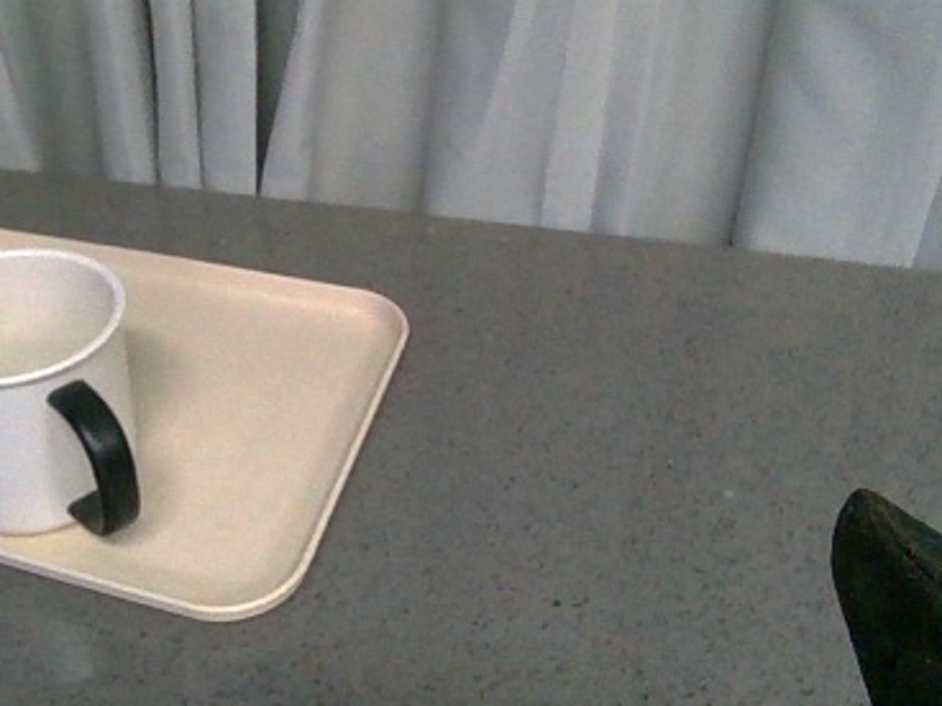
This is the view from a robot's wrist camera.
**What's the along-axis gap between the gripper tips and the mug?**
30.7 cm

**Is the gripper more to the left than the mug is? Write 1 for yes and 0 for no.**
0

